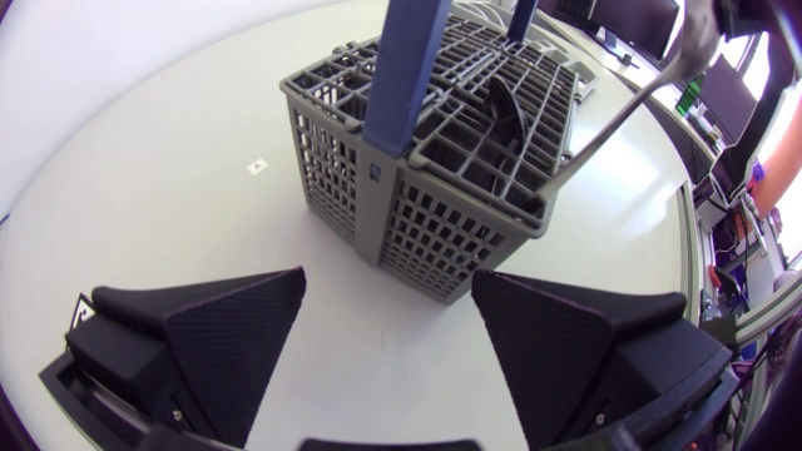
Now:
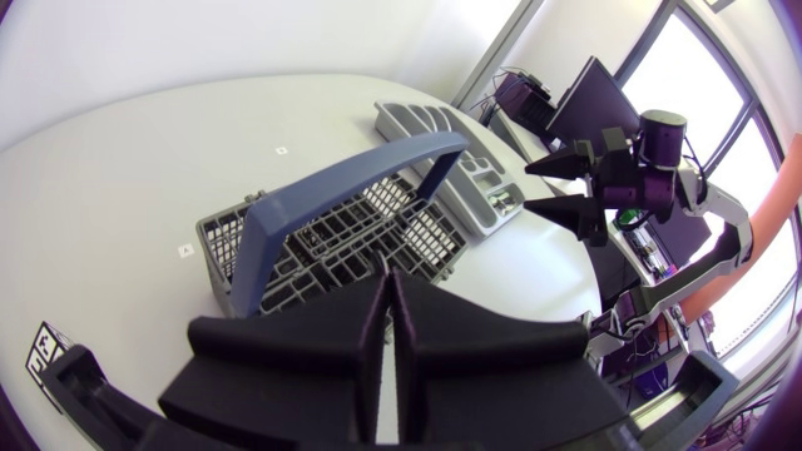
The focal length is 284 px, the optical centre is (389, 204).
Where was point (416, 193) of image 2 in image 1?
[508, 37]
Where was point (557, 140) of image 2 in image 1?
[601, 30]
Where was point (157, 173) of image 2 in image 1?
[207, 111]
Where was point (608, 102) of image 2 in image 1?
out of view
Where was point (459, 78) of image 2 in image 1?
out of view
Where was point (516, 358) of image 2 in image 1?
on the gripper
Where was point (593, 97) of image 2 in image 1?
out of view
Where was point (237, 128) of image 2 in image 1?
[285, 53]
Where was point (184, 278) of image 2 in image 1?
[262, 195]
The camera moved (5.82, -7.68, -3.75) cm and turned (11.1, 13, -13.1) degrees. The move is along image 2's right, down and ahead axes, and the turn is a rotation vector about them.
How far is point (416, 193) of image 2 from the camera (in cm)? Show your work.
Same point in image 1: (508, 37)
Lens distortion: too large to triangulate
Estimated depth: about 30.8 cm
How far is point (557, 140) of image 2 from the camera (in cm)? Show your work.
Same point in image 1: (601, 30)
Lens distortion: too large to triangulate
Estimated depth: about 146.1 cm
